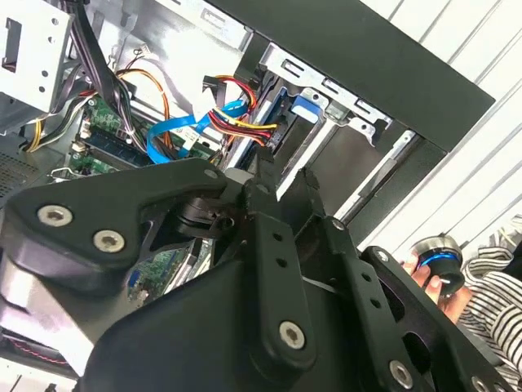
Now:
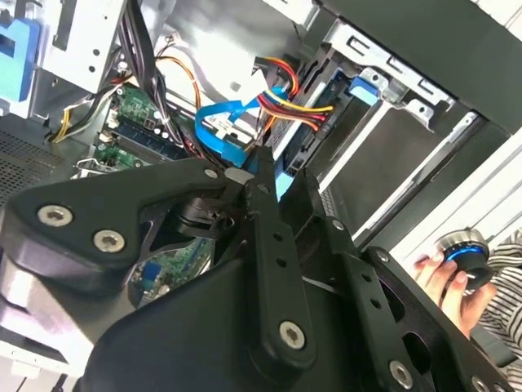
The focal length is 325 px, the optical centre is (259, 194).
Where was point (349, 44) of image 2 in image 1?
[284, 67]
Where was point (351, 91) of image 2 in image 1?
[293, 109]
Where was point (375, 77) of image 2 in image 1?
[315, 97]
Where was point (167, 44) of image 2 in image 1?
[136, 57]
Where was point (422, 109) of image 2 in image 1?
[364, 127]
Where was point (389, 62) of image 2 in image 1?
[324, 83]
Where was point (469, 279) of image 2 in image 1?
[443, 284]
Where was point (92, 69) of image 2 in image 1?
[42, 90]
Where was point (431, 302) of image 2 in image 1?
on the gripper
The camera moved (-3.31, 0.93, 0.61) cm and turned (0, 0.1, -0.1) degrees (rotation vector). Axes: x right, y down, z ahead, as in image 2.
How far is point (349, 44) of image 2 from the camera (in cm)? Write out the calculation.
In image 1: (284, 67)
Lens distortion: small
Without the rotation = (284, 67) rotated by (0, -0.1, 0.1) degrees = (284, 67)
Shift in x = 284 - 349 = -65 px
Pixels from centre = 284 - 259 = 25 px
Depth = (focal length * move right - pixels from centre * move ahead) / shift = (325 * (-3.31) - 25 * 0.61) / (-65) = (-1075.75 - 15.25) / (-65) = -1091 / (-65) = 16.8 cm
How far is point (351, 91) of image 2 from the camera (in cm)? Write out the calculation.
In image 1: (293, 109)
Lens distortion: small
Without the rotation = (293, 109) rotated by (0, -0.1, 0.1) degrees = (293, 109)
Shift in x = 293 - 351 = -58 px
Pixels from centre = 293 - 259 = 34 px
Depth = (focal length * move right - pixels from centre * move ahead) / shift = (325 * (-3.31) - 34 * 0.61) / (-58) = (-1075.75 - 20.74) / (-58) = -1096.49 / (-58) = 18.9 cm
